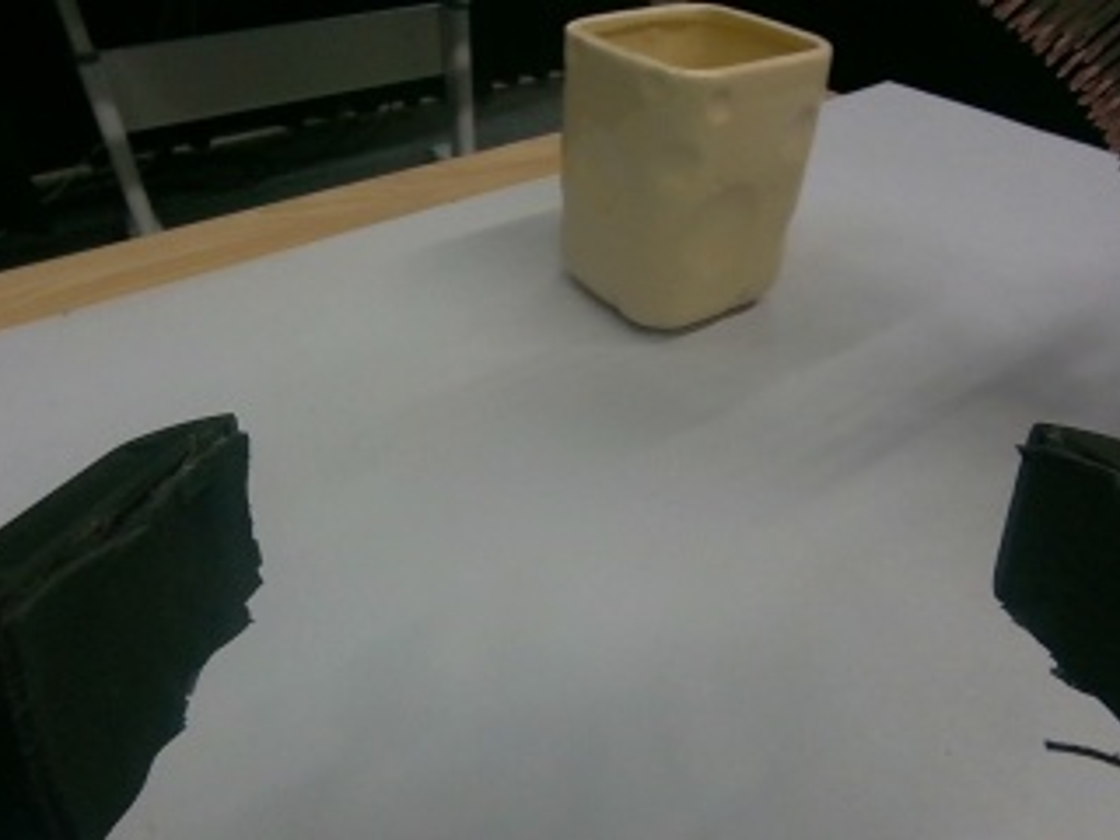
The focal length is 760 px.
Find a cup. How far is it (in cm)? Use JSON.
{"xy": [694, 78], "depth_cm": 25.4}
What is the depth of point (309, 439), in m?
0.275
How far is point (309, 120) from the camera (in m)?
2.052
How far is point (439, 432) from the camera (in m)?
0.279
